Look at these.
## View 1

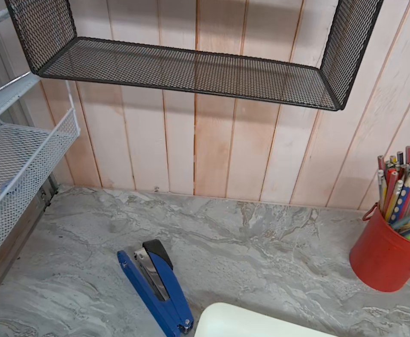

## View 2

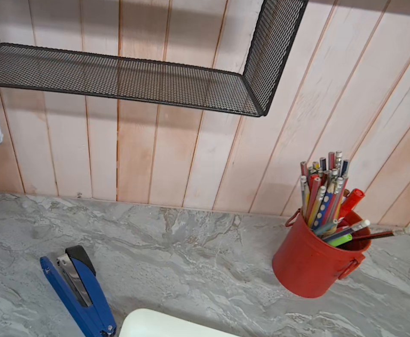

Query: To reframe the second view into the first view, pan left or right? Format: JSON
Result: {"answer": "left"}
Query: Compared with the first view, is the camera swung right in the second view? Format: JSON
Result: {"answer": "yes"}
